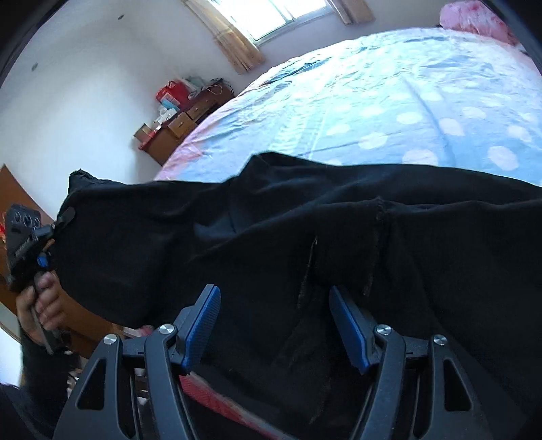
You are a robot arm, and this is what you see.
How far off is the surface at (240, 209) from the surface at (177, 119)?
Answer: 196.1 cm
Along the viewing direction, how far away is the surface at (227, 122)?
Answer: 52.8 cm
distance camera the surface at (263, 103)
Answer: 48.5 cm
Please compute the straight-line distance between the surface at (227, 122) and the surface at (313, 65).
Answer: 37.5 cm
